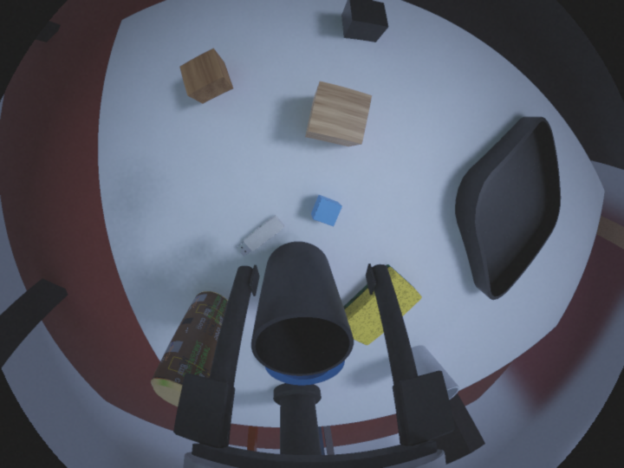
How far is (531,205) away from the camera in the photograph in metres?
0.23

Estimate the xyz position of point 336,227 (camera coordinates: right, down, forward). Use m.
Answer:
(0.025, -0.007, 0.213)

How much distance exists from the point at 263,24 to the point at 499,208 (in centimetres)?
37.8

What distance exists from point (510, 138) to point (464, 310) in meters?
0.29

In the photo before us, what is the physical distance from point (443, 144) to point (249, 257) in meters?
0.25

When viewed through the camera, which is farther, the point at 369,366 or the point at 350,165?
the point at 369,366

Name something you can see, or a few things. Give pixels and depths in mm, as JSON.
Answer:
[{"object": "cube", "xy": [338, 114], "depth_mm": 138}, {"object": "block", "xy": [326, 211], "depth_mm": 185}, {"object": "sponge", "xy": [367, 309], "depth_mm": 225}, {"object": "can", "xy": [191, 346], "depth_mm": 145}, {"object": "mug", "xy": [300, 296], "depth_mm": 128}, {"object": "plug", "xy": [261, 235], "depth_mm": 201}]

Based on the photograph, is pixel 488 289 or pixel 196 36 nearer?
pixel 196 36

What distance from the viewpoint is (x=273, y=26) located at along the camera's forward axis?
0.439 feet

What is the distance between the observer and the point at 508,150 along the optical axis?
6.44 inches

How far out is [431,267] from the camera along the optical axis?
9.60 inches

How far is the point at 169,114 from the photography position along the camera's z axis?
0.15m

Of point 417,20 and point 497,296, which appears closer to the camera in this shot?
point 417,20

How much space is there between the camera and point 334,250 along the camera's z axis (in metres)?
0.22

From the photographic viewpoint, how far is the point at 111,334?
1166 millimetres

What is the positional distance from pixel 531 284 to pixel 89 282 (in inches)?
95.78

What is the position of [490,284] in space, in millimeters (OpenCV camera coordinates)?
(315, 89, 269)

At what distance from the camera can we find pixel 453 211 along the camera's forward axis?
0.719ft
